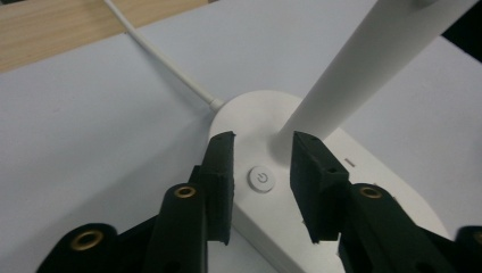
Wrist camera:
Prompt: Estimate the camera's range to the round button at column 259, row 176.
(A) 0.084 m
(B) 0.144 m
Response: B

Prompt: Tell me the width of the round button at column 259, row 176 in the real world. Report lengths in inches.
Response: 0.6 in

